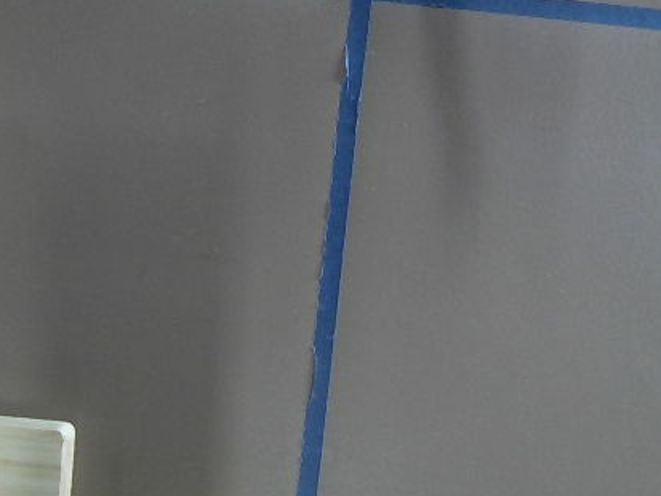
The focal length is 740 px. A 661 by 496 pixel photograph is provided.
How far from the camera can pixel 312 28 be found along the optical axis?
1.202 ft

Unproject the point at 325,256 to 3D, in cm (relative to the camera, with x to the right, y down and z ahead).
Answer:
(-0.2, 0.4, 36.9)

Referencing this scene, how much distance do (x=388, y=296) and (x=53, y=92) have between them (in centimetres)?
19.6

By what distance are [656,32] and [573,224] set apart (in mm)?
104

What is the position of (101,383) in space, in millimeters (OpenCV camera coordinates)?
(-114, 67, 370)

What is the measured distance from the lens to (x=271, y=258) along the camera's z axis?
1.211 ft

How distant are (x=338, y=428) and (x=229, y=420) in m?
0.054

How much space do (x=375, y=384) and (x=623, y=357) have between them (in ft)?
0.409

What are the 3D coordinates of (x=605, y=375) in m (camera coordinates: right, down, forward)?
(0.137, 0.064, 0.371)

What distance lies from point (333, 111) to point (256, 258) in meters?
0.083

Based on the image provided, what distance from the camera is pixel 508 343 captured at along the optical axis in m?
0.371

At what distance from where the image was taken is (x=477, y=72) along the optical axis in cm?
36.7

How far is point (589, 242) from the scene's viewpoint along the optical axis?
0.370 metres

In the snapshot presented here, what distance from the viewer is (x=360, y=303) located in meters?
0.370

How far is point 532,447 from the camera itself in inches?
14.64

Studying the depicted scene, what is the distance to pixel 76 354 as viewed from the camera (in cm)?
37.0

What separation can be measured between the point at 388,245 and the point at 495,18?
0.411ft

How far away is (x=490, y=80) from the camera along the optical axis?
36.8 centimetres
